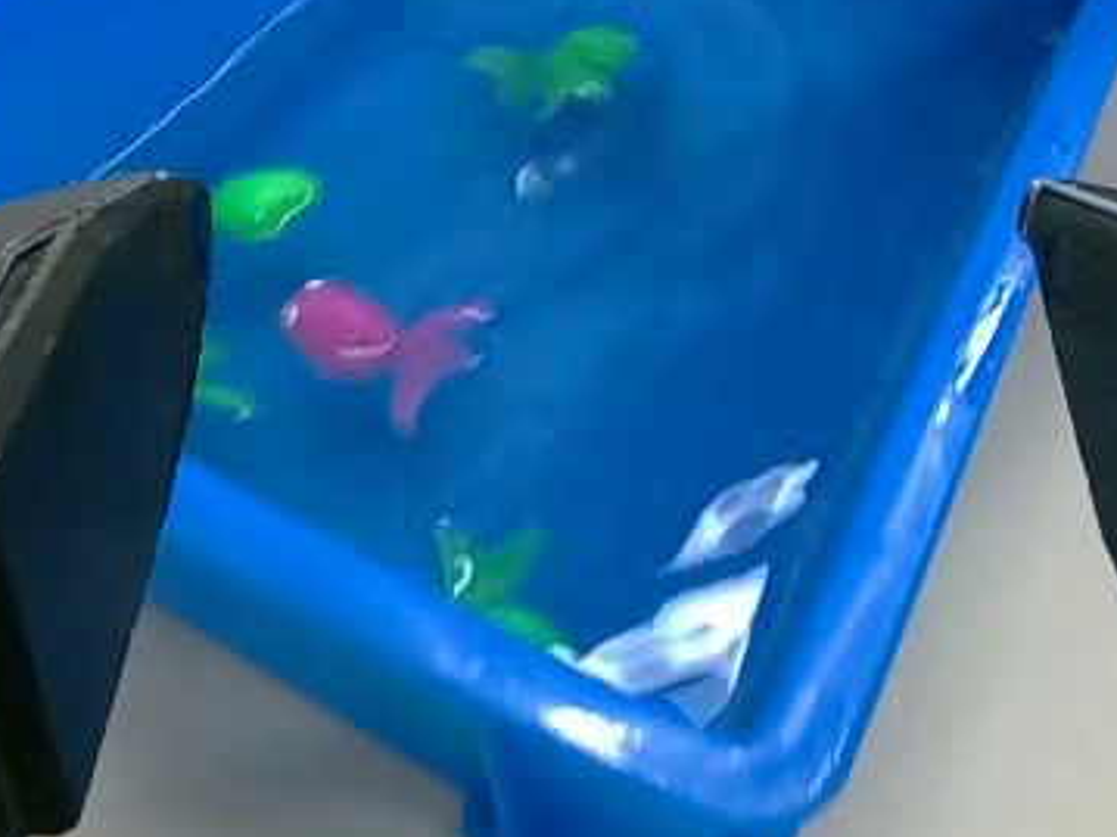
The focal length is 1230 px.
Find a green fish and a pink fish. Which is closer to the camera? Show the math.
Green fish: pixel (577, 70), depth ≈ 28.3 cm
Pink fish: pixel (343, 328), depth ≈ 22.2 cm
Depths: 22.2 < 28.3
Closer: pink fish
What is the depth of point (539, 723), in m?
0.14
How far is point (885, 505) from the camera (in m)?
0.15
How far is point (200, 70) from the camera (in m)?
0.28
